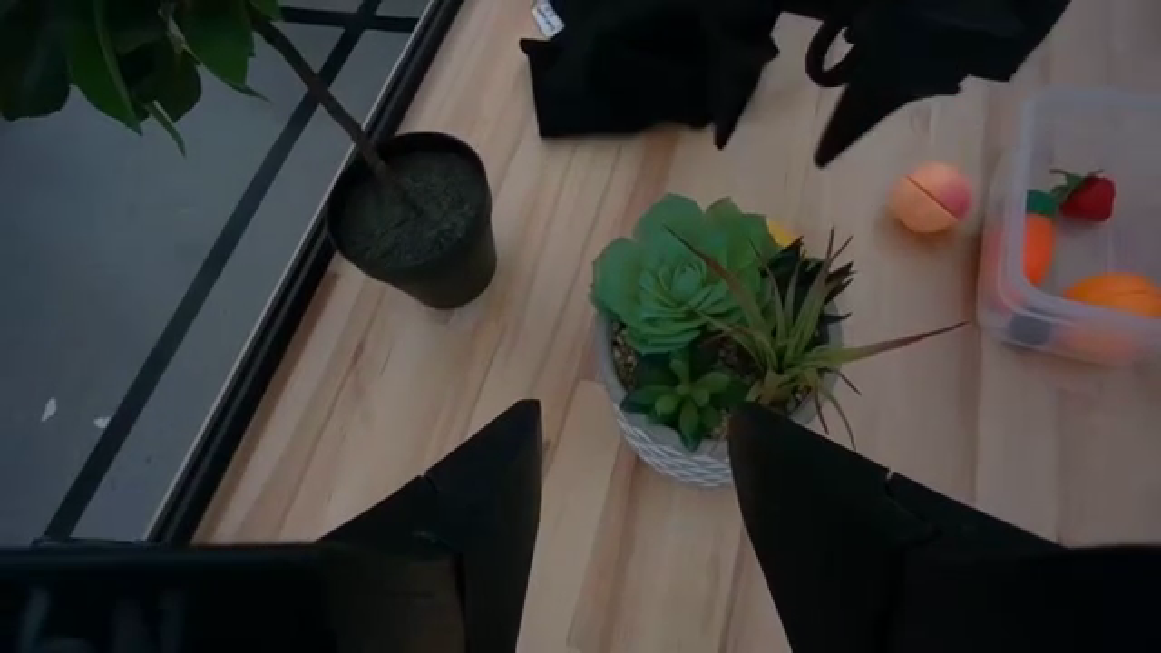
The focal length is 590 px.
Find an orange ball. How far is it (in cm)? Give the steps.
Position in the image: (929, 202)
Edge pixels: (904, 178), (961, 220)
Apparent size = sqrt((961 - 904)**2 + (220 - 178)**2) = 71 px
True size ~ 5.1 cm
Distance = focal length * true size / apparent size = 590 * 5.1 / 71 = 42.4 cm
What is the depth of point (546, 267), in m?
0.485
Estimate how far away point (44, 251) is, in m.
1.722
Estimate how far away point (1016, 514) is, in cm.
36.7
